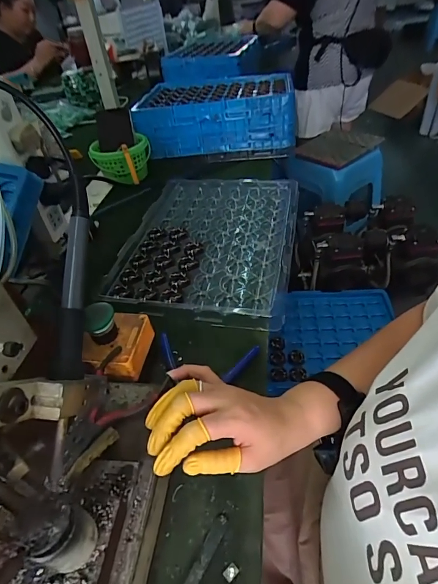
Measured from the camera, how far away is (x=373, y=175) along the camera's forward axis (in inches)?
56.31

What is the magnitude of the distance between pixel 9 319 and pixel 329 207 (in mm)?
967

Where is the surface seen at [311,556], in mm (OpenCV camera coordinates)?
(108, 310, 422)

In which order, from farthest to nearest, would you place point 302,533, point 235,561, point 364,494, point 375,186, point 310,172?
1. point 375,186
2. point 310,172
3. point 302,533
4. point 235,561
5. point 364,494

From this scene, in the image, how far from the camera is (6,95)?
1.539 ft

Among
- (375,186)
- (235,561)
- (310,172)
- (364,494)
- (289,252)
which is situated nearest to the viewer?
(364,494)

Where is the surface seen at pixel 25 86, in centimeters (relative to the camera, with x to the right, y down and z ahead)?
(-87.4, -92.6, 162.1)

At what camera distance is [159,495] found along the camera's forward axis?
0.991 feet

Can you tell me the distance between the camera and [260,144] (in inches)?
31.49

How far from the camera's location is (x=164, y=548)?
0.993 ft

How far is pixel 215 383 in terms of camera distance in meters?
0.350

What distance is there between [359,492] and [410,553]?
0.154 ft

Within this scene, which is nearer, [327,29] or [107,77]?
[107,77]

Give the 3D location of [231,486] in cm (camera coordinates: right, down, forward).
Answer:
(1.2, 17.9, 33.1)

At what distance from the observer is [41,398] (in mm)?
205

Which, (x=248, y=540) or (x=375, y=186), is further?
(x=375, y=186)

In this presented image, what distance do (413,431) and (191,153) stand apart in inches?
30.19

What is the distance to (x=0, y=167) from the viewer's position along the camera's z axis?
47.4 cm

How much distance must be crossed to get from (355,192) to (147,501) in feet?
4.632

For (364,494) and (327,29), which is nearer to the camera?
(364,494)

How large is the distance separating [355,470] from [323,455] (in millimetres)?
119

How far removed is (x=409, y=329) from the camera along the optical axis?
39.7cm

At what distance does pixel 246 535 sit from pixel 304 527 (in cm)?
17.8
